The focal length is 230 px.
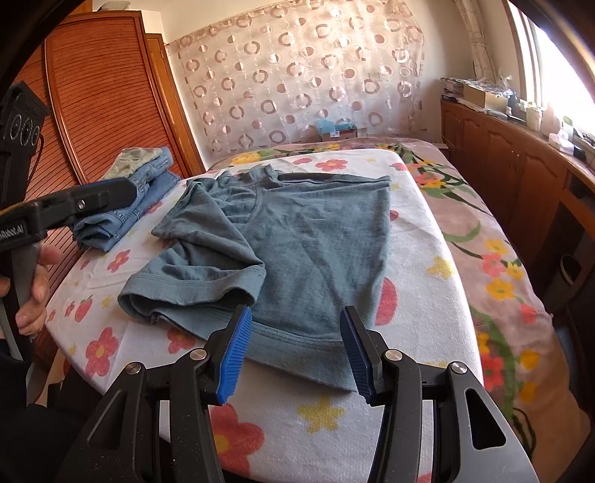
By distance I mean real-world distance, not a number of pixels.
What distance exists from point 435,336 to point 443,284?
0.049 m

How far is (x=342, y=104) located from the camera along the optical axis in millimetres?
1666

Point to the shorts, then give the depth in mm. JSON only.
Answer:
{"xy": [298, 238], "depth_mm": 232}

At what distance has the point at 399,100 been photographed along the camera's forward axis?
149.2 centimetres

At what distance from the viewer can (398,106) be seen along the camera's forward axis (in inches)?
60.37

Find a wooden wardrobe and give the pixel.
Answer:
(104, 97)

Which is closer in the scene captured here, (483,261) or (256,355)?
(256,355)

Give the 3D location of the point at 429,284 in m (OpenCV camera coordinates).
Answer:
(0.106, 0.023, 0.162)

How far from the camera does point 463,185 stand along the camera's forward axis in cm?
68.6

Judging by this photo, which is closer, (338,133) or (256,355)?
(256,355)

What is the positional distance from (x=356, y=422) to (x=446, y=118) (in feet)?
7.147

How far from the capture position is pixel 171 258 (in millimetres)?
232

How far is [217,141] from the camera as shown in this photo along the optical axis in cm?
207.0

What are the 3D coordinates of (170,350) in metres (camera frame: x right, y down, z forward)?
(-0.106, 0.081, 0.167)

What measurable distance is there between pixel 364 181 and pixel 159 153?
0.448 metres

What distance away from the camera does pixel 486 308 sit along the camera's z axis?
12.90 inches

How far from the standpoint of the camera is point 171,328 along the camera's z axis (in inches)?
7.27

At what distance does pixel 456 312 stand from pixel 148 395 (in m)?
0.187

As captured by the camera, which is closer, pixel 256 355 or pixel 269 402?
pixel 269 402
